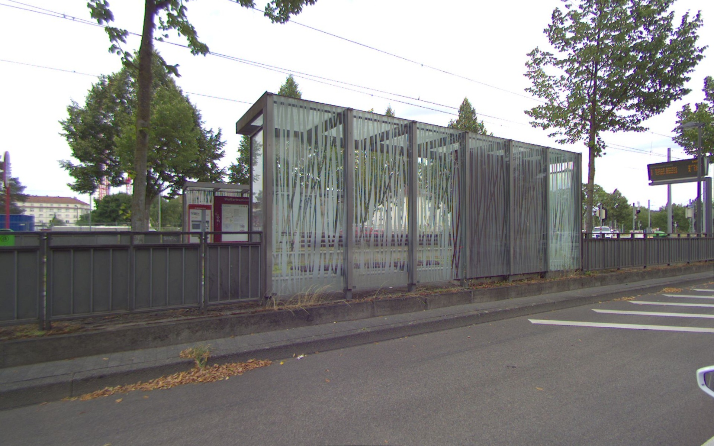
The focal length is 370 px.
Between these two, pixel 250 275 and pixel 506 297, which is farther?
pixel 506 297

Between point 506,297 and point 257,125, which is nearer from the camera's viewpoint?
point 257,125

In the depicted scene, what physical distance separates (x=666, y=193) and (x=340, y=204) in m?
42.3

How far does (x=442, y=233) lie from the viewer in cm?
654

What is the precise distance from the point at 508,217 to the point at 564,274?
2.19m

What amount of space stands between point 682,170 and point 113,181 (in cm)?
2952

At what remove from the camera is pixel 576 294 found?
7.15 metres

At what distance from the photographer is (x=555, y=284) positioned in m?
7.68

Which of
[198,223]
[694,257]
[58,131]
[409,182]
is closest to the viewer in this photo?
[409,182]

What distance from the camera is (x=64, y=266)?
3.68m

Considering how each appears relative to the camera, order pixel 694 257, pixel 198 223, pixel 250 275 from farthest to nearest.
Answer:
pixel 198 223
pixel 694 257
pixel 250 275

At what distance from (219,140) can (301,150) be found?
23.6 metres

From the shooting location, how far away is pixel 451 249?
22.2 feet

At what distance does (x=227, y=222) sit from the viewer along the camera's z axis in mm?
16144

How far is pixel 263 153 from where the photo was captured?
4.72 metres

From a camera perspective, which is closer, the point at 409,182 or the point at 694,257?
the point at 409,182

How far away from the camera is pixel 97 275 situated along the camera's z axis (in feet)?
12.5

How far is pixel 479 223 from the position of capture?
22.8ft

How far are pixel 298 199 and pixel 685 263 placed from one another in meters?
12.5

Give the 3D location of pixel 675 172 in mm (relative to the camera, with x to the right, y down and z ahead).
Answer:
(11441, -1862, 13271)

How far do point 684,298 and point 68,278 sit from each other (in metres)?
10.4

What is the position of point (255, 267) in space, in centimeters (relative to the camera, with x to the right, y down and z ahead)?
(-133, 51, 467)

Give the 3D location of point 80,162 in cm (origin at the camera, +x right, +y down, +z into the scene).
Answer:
(-1828, -396, 2393)
